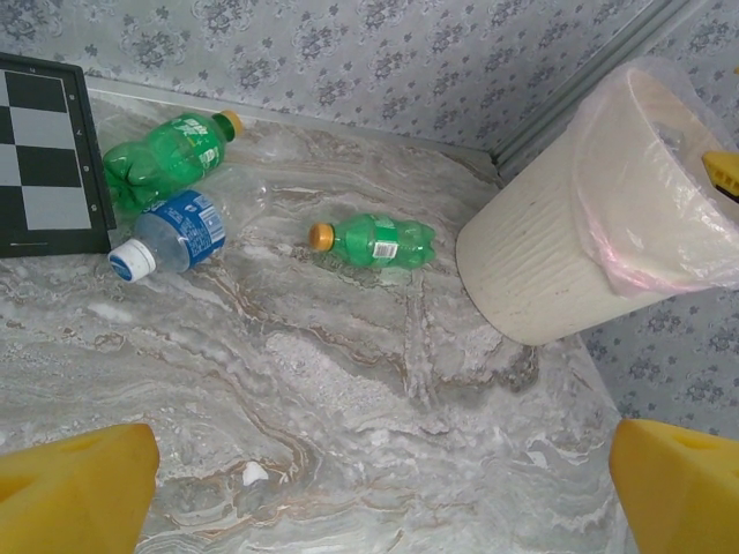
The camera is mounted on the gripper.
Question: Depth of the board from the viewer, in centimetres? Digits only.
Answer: 35.4

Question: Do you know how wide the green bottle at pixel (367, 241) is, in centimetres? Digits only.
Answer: 5.8

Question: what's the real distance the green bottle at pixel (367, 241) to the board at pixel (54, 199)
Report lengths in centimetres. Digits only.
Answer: 28.9

